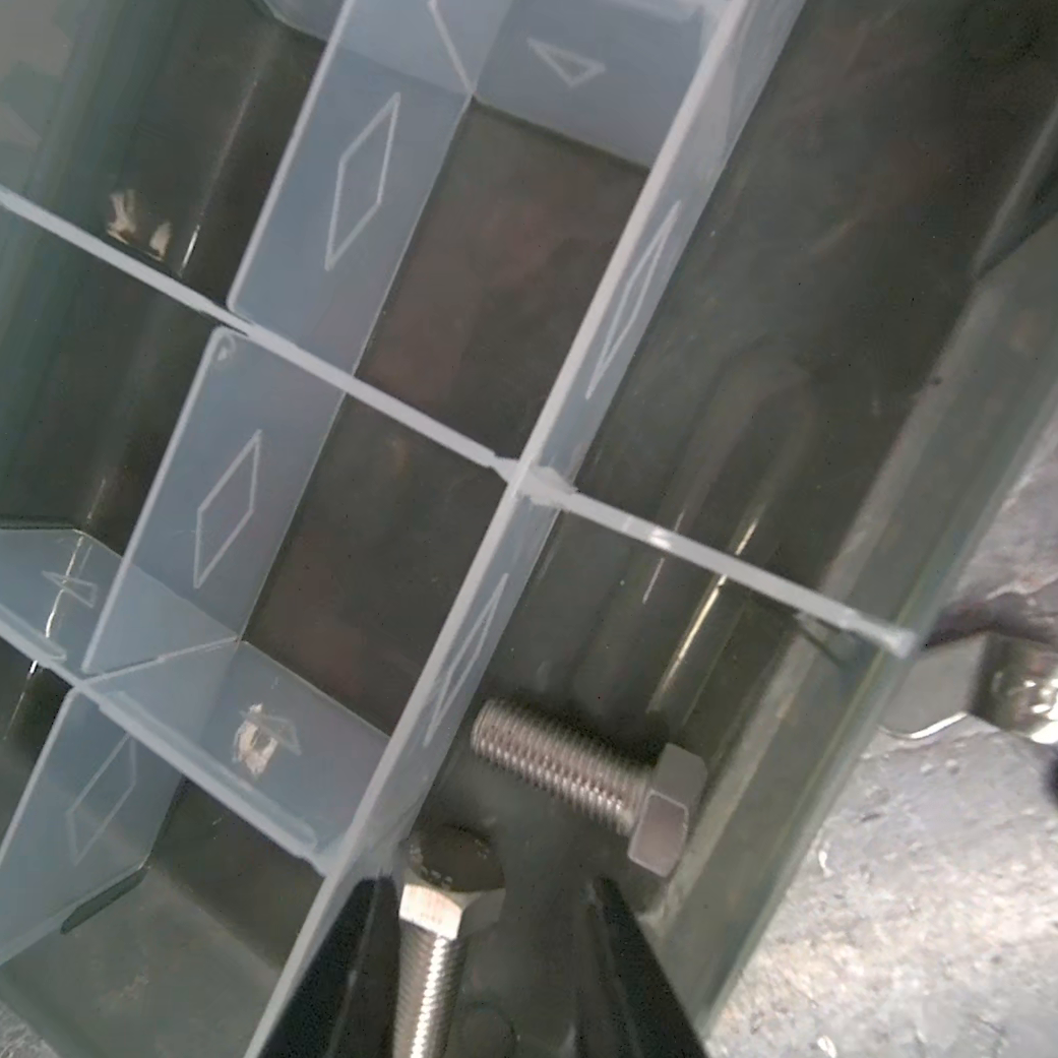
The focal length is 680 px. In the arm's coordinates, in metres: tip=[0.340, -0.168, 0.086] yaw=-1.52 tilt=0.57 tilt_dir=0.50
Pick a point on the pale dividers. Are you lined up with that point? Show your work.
Pale dividers: at (304, 251)
Spot straight below the gripper: (541, 792)
Offset right in the image ≈ -0.043 m
Offset up in the image ≈ 0.105 m
Image right, in the arm's axes = (cos(yaw), sin(yaw)) = (cos(-1.52), sin(-1.52)) = (0.051, -0.999)
Image up, in the arm's axes = (-sin(yaw), cos(yaw)) = (0.999, 0.051)
Move = offset right × image right + offset up × image up = -0.043 × (0.051, -0.999) + 0.105 × (0.999, 0.051) = (0.103, 0.048) m
New position = tip + move = (0.340, -0.168) + (0.103, 0.048) = (0.443, -0.120) m
Distance to move = √(0.103² + 0.048²) = 0.114 m
Lined up (within 0.02 m)? 0.114 ≥ 0.02, so no
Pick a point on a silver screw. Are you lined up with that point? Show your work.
Silver screw: at (428, 965)
Spot straight below the gripper: (541, 792)
Offset right in the image ≈ -0.025 m
Offset up in the image ≈ -0.036 m
Image right, in the arm's axes = (cos(yaw), sin(yaw)) = (cos(-1.52), sin(-1.52)) = (0.051, -0.999)
Image up, in the arm's axes = (-sin(yaw), cos(yaw)) = (0.999, 0.051)
Move = offset right × image right + offset up × image up = -0.025 × (0.051, -0.999) + (-0.036) × (0.999, 0.051) = (-0.037, 0.023) m
New position = tip + move = (0.340, -0.168) + (-0.037, 0.023) = (0.303, -0.145) m
Distance to move = √((-0.037)² + 0.023²) = 0.044 m
Lined up (within 0.02 m)? 0.044 ≥ 0.02, so no
